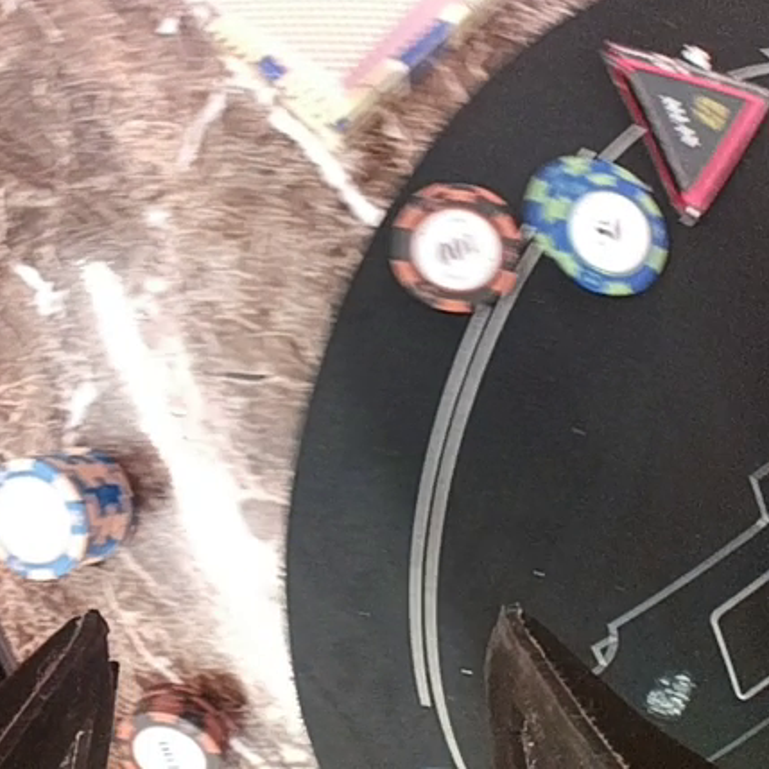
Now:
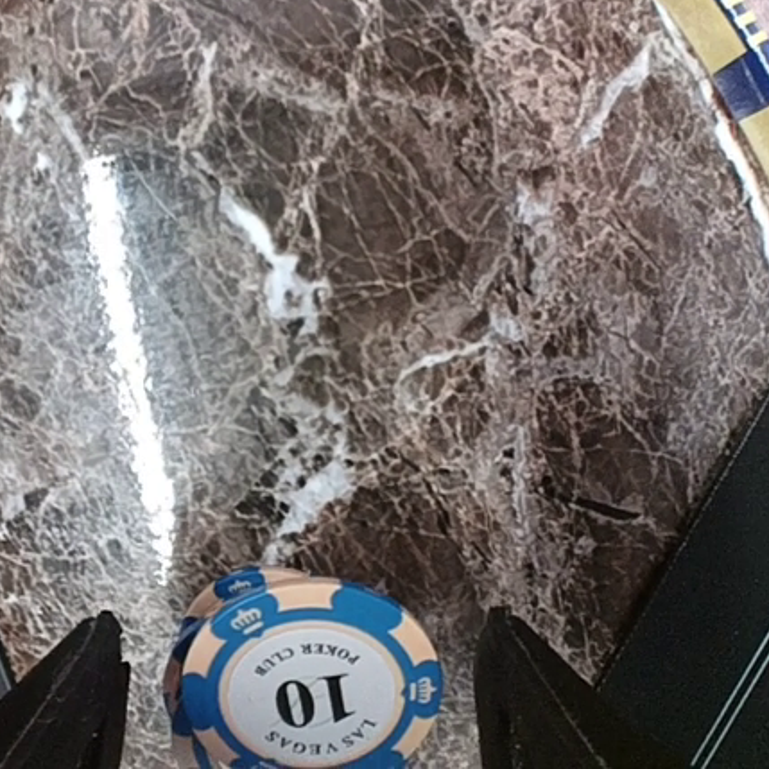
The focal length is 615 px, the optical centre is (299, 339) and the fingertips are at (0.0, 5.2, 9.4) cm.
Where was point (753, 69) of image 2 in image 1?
[264, 73]
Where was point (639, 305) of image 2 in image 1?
[232, 247]
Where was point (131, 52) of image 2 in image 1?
out of view
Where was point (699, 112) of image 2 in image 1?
[261, 113]
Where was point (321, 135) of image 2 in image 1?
[52, 217]
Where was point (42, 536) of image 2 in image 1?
out of view
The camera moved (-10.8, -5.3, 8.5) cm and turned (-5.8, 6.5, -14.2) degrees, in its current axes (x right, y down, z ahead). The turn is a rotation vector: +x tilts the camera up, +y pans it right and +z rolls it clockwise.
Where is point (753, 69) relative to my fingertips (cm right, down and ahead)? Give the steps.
Match in image 1: (264, 73)
Lens distortion: too large to triangulate
Depth ~ 10.0 cm
Right of the camera ~ 10.0 cm
Down from the camera ~ -5.9 cm
Offset = (right, down, depth) - fingertips = (10.0, -5.9, 10.0) - (0.0, 5.2, 9.4) = (10.0, -11.1, 0.6) cm
Between the fingers? no
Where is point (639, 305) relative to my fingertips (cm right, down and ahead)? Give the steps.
Match in image 1: (232, 247)
Lens distortion: too large to triangulate
Depth ~ 11.8 cm
Right of the camera ~ 7.3 cm
Down from the camera ~ -0.7 cm
Offset = (right, down, depth) - fingertips = (7.3, -0.7, 11.8) - (0.0, 5.2, 9.4) = (7.3, -5.9, 2.4) cm
Between the fingers? no
